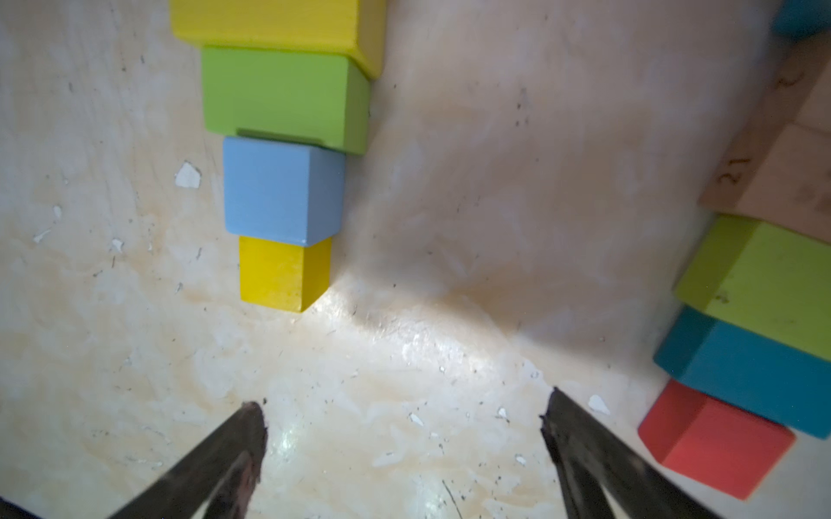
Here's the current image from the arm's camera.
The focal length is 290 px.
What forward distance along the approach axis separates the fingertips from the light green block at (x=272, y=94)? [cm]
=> 4.0
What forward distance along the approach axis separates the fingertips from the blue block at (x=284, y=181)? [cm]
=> 2.9
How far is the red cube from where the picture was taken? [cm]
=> 10.1
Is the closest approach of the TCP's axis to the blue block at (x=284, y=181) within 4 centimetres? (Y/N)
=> N
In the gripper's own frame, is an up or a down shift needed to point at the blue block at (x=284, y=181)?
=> up
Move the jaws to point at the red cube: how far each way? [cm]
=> 10.3 to the right, then 1.2 down
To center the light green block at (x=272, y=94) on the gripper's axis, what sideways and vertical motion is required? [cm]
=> 4.3 to the left, then 8.8 up
